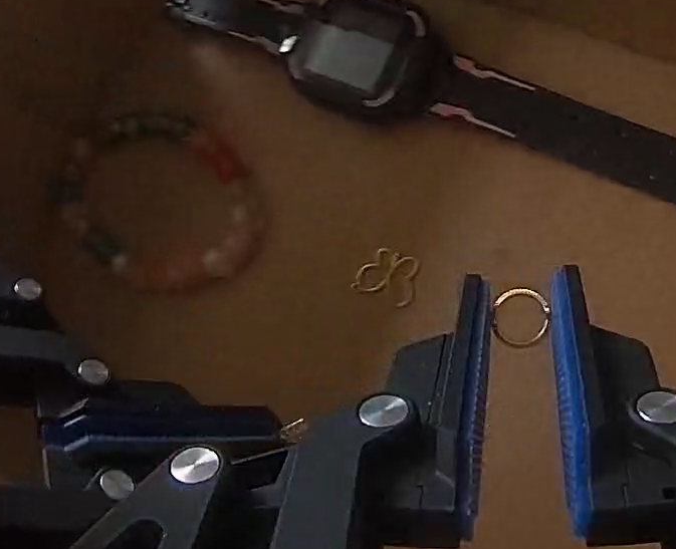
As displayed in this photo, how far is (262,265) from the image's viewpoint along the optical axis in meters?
0.212

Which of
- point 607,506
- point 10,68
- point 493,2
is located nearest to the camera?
point 607,506

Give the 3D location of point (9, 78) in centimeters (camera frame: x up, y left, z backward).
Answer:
(6.4, 13.2, -20.7)

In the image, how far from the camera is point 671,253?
0.531 feet

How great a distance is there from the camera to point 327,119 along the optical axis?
8.16 inches

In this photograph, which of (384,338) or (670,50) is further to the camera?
(384,338)

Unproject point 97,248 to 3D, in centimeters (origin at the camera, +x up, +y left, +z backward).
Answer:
(0.6, 9.7, -23.6)

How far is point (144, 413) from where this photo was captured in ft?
0.441

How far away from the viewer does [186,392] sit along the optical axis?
0.494 ft

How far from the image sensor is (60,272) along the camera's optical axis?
249 millimetres

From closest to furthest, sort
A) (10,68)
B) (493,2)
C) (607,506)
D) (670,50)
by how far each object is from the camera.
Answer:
(607,506)
(670,50)
(493,2)
(10,68)

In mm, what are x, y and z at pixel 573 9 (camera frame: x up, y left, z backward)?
(78, -68, -161)

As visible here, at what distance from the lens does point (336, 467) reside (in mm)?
78

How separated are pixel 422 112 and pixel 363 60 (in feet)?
0.084

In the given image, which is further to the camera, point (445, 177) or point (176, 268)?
point (176, 268)

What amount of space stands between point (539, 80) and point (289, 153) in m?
0.088

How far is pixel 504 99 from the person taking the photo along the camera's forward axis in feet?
0.587

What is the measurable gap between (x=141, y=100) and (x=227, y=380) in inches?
4.56

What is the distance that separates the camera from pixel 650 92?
0.166m

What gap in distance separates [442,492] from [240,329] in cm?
14.5

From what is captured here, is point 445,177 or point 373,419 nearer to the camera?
point 373,419

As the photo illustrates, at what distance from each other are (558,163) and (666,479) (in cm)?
12.7

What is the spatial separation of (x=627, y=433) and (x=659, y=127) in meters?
0.125
